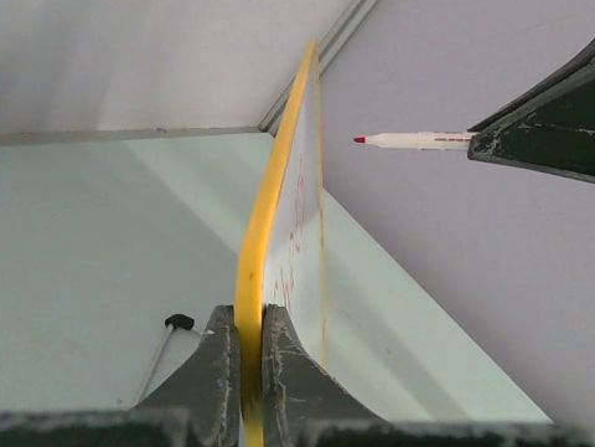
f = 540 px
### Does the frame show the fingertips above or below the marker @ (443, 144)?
The fingertips appear below the marker @ (443, 144) in the frame.

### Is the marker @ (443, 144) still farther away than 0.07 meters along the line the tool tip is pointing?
Yes

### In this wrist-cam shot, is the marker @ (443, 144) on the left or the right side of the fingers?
Right, no doubt.

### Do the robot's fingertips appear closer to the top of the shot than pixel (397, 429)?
Yes.

